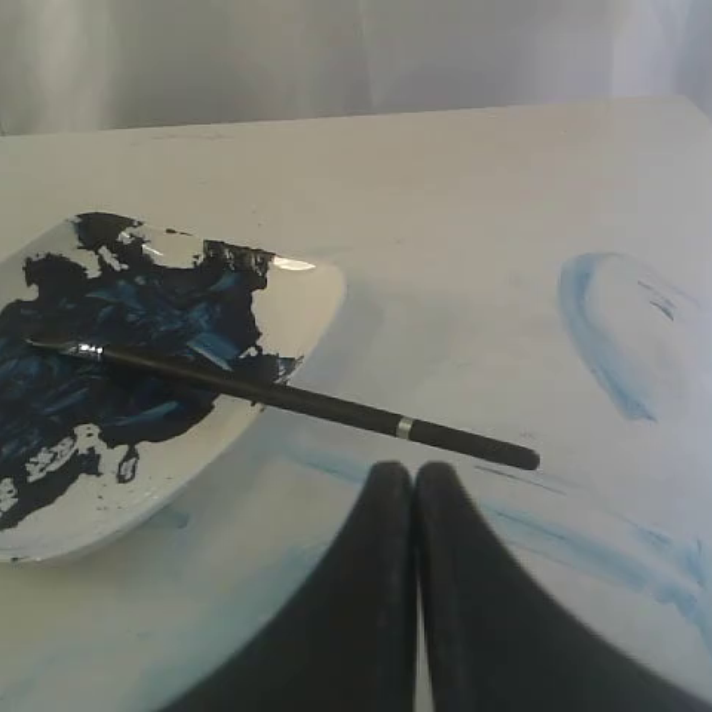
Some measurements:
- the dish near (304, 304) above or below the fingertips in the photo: above
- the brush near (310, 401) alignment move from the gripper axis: left: 4.0 centimetres; down: 7.7 centimetres
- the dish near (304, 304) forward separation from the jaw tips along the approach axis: 30.7 centimetres
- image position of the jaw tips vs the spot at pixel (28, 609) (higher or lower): higher
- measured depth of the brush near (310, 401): 33.5 centimetres
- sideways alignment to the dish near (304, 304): left: 5.4 centimetres
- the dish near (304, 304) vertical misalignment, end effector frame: down: 6.6 centimetres
